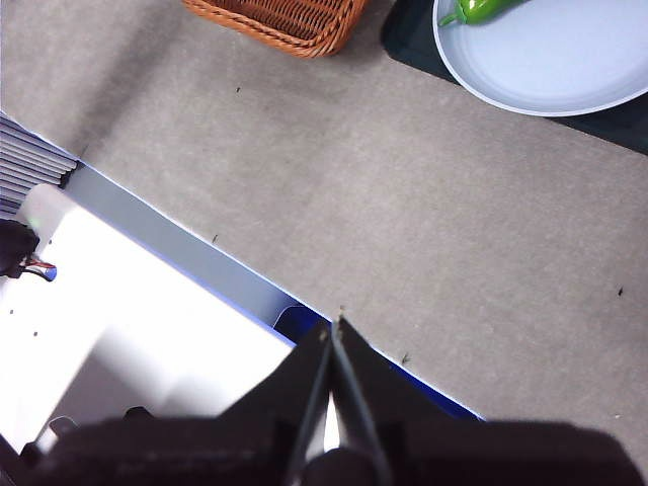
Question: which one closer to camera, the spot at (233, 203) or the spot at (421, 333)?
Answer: The spot at (421, 333).

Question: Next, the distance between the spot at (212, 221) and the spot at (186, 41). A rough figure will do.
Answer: 22 cm.

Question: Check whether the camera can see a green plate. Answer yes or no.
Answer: No.

